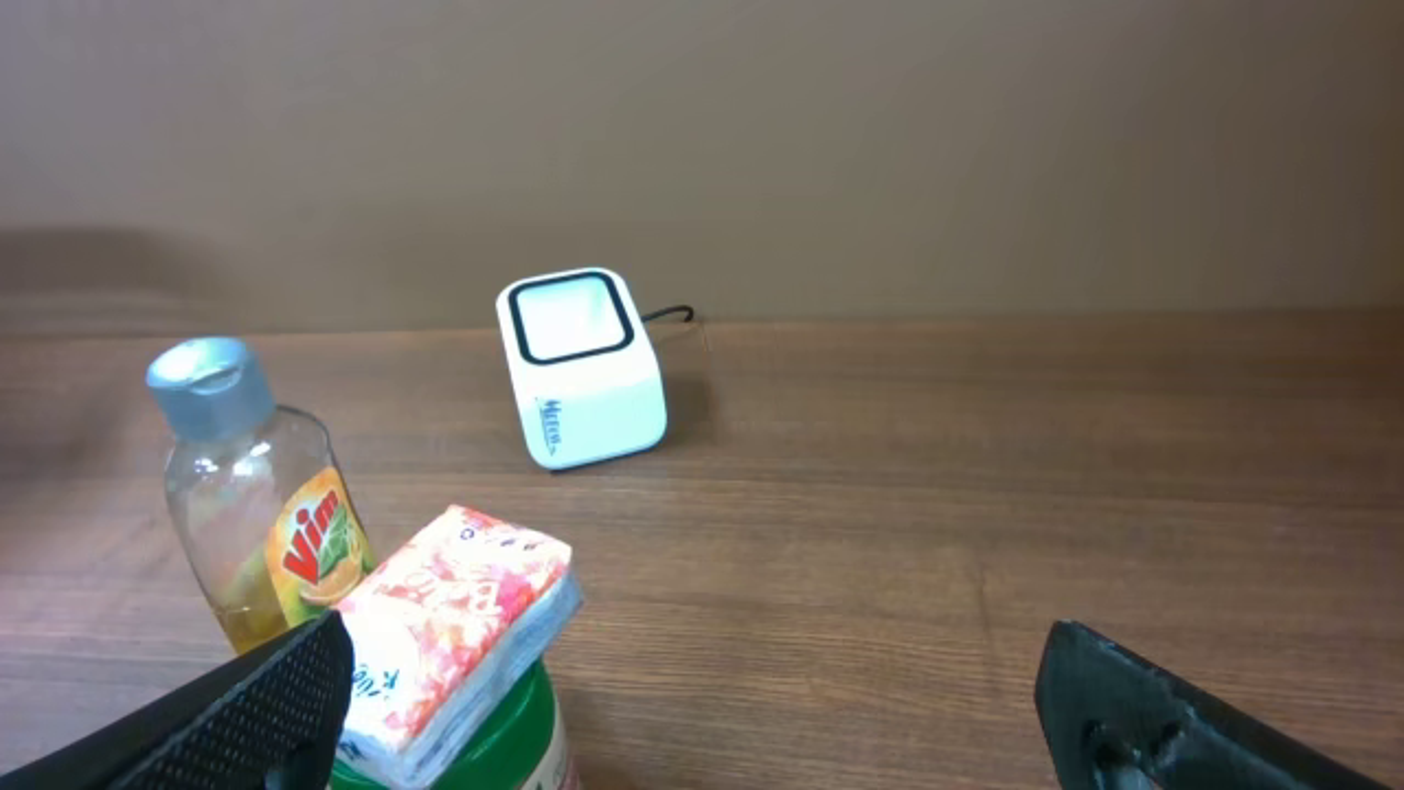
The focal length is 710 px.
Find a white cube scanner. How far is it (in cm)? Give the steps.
Location: (582, 363)
Opposite edges: (511, 381), (653, 351)
Span in pixels = sqrt((653 - 511)**2 + (381 - 351)**2) = 145 px
Actual span ~ 8.7 cm
Distance from the camera = focal length * actual span / span in pixels = 710 * 8.7 / 145 = 42.6 cm
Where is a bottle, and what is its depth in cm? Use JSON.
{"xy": [266, 523], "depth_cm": 24.1}
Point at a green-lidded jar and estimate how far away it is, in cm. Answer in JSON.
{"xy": [514, 758], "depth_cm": 19.2}
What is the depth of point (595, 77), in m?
0.540
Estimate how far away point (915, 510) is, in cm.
38.0
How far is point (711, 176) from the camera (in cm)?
56.7
